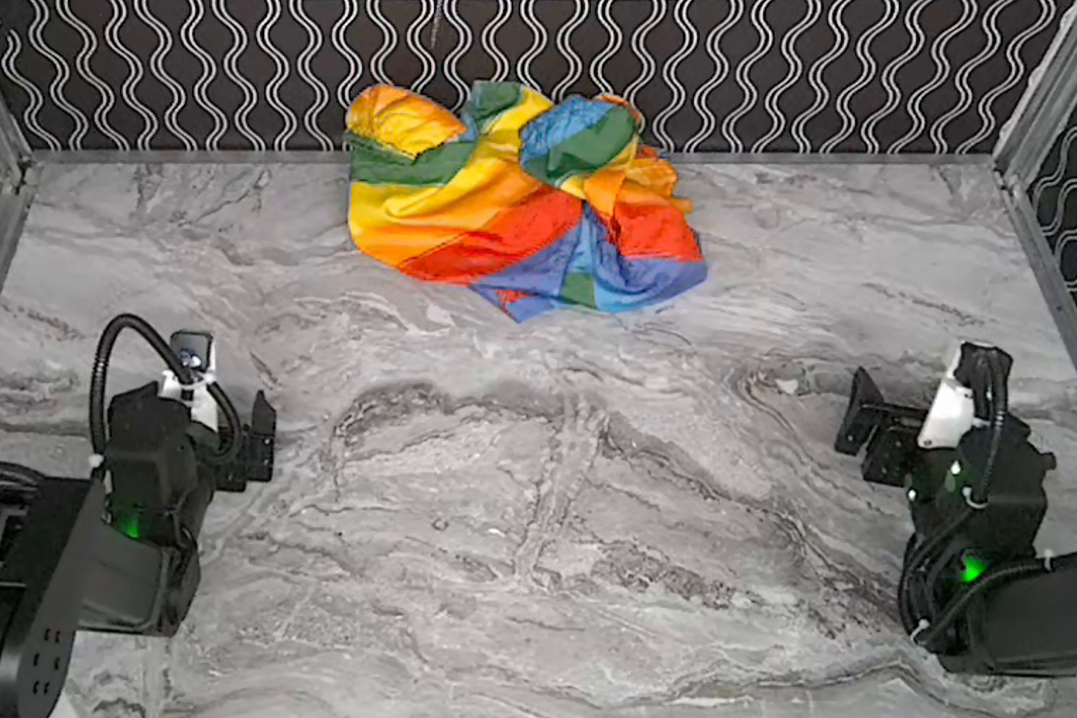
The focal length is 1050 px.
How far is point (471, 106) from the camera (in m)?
1.200
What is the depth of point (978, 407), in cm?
90.3
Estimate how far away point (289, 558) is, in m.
0.923
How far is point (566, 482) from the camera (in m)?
0.970
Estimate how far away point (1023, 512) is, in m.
0.693
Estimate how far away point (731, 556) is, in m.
0.924
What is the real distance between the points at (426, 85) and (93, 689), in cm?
69.6
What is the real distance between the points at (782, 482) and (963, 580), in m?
0.248
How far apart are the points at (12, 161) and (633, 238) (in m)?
0.727
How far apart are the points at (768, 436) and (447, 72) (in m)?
0.517
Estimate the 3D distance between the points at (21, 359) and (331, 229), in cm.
34.1
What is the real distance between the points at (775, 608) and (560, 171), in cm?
48.2
